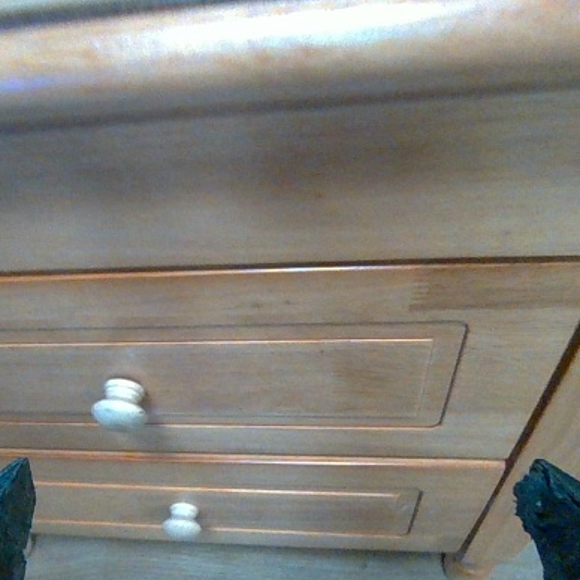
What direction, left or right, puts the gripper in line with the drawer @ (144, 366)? left
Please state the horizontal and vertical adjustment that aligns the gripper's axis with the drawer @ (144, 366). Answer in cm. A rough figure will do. left 4; down 7
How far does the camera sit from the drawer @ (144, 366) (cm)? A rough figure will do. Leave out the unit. 26
